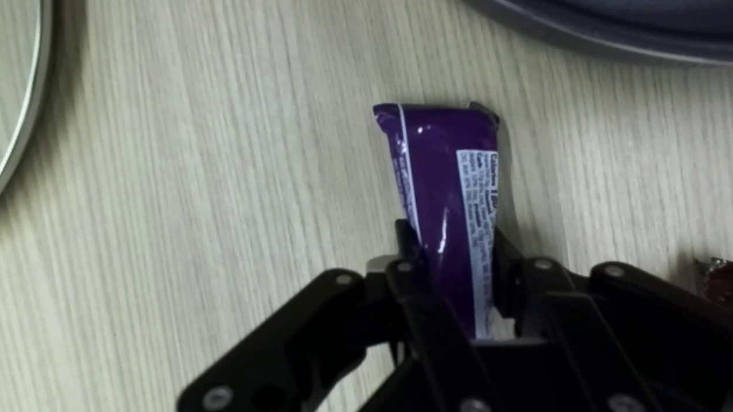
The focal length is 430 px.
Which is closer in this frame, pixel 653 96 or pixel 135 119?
pixel 653 96

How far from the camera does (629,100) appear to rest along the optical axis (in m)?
0.159

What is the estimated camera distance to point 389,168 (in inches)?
6.94

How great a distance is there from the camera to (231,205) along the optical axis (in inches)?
7.44

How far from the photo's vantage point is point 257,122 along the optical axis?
18.4 centimetres

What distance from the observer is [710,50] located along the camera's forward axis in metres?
0.109

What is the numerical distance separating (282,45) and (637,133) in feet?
0.475

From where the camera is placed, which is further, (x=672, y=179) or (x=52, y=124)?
(x=52, y=124)

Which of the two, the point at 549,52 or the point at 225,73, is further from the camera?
the point at 225,73

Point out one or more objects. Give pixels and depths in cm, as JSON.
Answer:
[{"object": "purple wrapped bar", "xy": [441, 172], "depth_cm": 15.1}]

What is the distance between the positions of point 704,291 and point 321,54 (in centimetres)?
16.9

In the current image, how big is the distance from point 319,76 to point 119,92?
0.308 ft

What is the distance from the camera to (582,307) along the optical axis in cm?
9.8

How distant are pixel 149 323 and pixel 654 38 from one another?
220 millimetres

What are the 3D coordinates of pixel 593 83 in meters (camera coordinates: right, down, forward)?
(0.086, -0.046, 0.161)

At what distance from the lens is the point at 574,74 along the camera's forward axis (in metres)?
0.162

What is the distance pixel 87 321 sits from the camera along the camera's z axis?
20.5cm

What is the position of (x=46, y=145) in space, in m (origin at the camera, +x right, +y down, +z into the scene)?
(-0.151, -0.028, 0.202)
